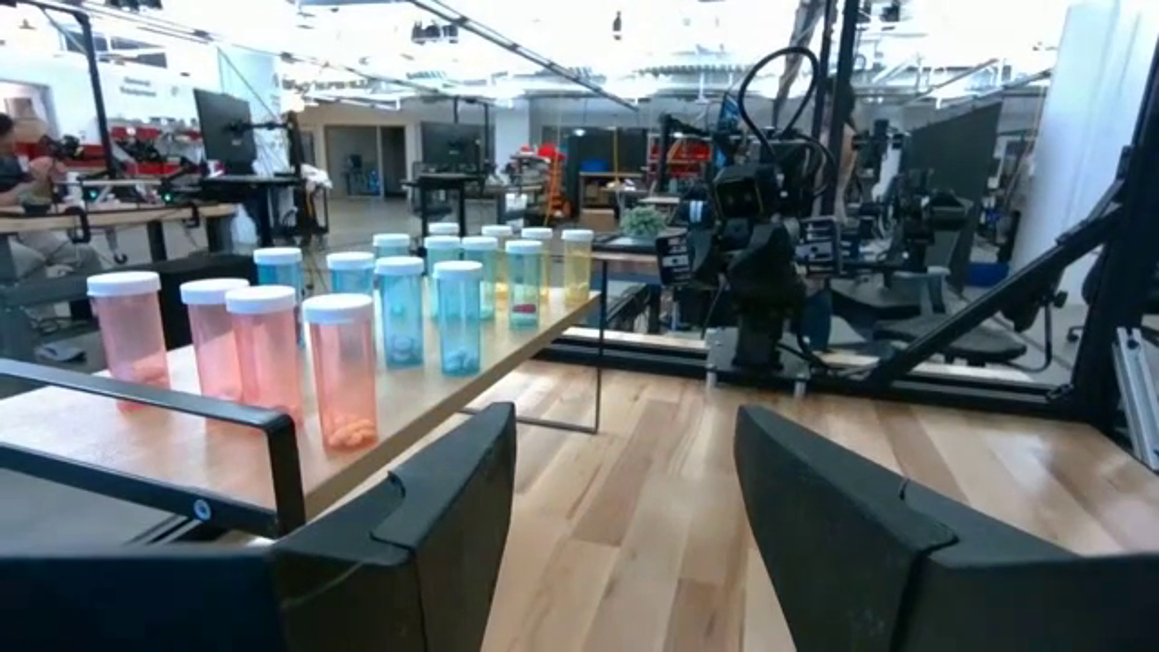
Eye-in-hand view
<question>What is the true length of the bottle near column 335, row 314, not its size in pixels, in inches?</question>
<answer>approx. 2.5 inches</answer>
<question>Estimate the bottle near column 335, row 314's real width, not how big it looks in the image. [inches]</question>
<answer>approx. 0.9 inches</answer>
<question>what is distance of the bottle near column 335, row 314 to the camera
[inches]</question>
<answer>approx. 9.3 inches</answer>
